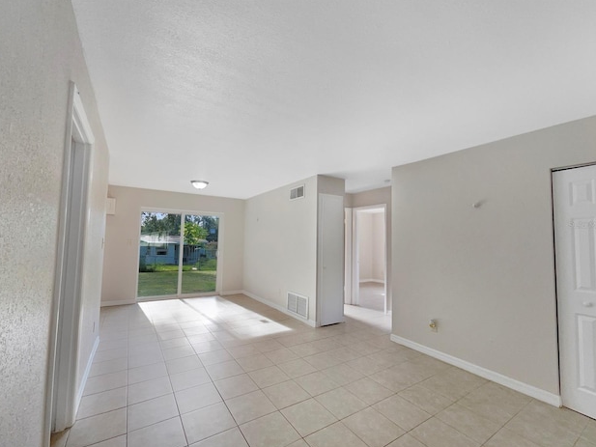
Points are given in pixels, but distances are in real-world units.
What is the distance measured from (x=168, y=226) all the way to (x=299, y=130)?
187 inches

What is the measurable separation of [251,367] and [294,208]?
286 cm

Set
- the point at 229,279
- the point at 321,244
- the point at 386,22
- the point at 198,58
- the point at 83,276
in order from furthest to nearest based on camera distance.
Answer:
the point at 229,279 → the point at 321,244 → the point at 83,276 → the point at 198,58 → the point at 386,22

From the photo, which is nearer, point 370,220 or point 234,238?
point 234,238

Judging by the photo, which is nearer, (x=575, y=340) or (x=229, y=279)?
(x=575, y=340)

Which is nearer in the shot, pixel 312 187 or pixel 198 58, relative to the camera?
pixel 198 58

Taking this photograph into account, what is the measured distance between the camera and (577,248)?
7.86ft

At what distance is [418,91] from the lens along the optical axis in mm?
2018

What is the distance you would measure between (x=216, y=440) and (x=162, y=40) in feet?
8.44

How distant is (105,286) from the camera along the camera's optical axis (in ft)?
17.9

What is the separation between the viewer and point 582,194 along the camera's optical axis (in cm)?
239

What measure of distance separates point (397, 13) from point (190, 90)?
57.9 inches

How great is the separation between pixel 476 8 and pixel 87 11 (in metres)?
1.92

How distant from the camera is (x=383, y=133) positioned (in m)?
2.80

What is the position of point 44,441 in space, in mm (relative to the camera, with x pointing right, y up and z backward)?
(-1178, -1017, -1255)

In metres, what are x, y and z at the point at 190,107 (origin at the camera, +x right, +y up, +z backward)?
(-0.91, 0.98, -2.31)

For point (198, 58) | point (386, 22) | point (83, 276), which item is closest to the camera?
point (386, 22)

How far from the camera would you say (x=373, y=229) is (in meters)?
9.80

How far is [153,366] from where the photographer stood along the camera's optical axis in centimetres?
295

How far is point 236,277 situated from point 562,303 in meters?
6.02

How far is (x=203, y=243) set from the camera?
21.9 feet

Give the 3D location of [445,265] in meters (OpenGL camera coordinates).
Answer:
(1.76, -0.50, -3.26)

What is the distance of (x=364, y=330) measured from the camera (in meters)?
4.28
